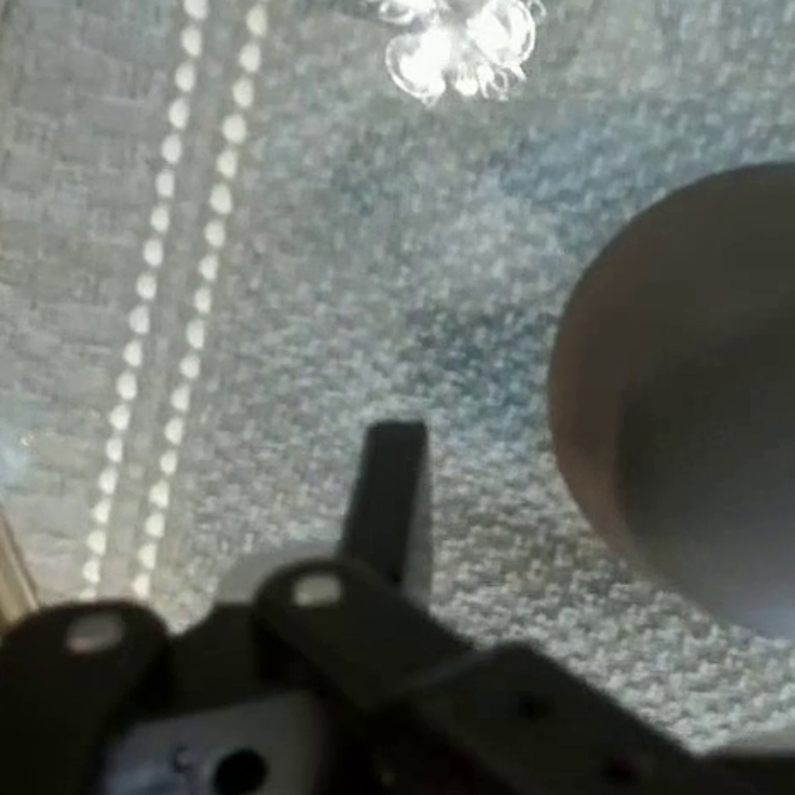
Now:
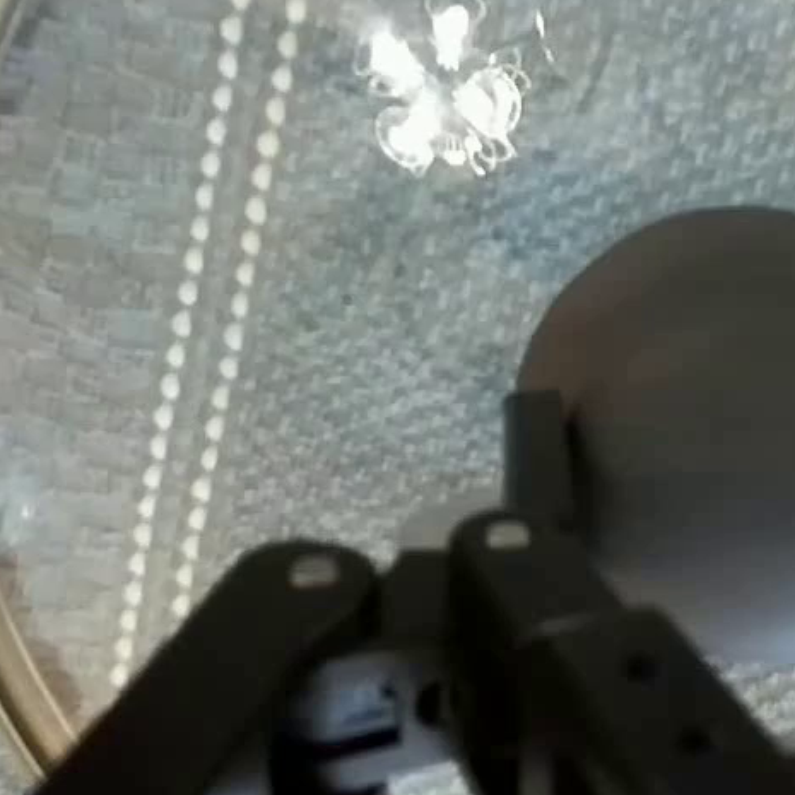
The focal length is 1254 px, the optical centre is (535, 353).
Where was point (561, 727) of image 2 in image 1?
on the gripper
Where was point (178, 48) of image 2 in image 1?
[137, 22]
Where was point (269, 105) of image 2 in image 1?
[236, 86]
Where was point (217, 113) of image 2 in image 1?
[180, 94]
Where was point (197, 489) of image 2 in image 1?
[151, 486]
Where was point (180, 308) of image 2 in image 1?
[133, 295]
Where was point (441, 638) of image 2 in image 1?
on the gripper
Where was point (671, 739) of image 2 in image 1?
on the gripper
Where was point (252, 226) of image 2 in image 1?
[211, 209]
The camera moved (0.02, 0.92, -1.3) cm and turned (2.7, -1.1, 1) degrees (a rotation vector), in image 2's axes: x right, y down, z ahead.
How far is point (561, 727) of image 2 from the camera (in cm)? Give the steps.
Same point in image 1: it moves with the camera, so can't triangulate
Depth by eye ≈ 9.5 cm
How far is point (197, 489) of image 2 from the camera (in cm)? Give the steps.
Same point in image 1: (151, 486)
Lens distortion: small
Without the rotation = (151, 486) rotated by (-2.7, 1.1, -1) degrees = (178, 552)
Parallax in y = 552 - 489 = 63 px
Pixels from centre = 552 - 353 = 199 px
Depth = (focal length * move down - pixels from centre * move ahead) / parallax = (1254 * 0.92 - 199 * (-1.3)) / 63 = (1153.68 - (-258.7)) / 63 = 1412.38 / 63 = 22.4 cm
